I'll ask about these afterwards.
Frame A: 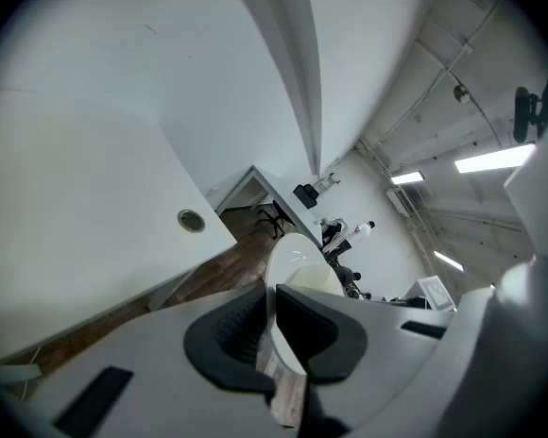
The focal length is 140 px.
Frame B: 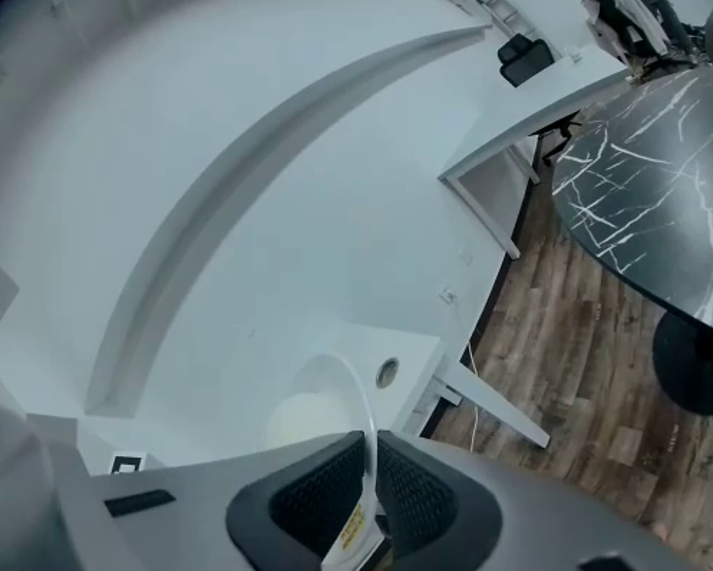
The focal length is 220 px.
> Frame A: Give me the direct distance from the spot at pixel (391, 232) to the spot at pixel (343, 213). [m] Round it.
1.8
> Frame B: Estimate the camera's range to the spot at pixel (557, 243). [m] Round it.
1.0
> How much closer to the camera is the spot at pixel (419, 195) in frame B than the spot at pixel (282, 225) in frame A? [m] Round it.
1.6
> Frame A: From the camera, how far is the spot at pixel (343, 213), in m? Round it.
4.5
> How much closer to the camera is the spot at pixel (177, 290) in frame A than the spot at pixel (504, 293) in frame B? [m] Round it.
0.4
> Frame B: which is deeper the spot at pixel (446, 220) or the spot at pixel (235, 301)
spot at pixel (446, 220)
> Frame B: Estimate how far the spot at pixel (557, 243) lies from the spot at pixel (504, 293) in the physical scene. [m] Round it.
0.4
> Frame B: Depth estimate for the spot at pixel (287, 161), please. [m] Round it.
0.9
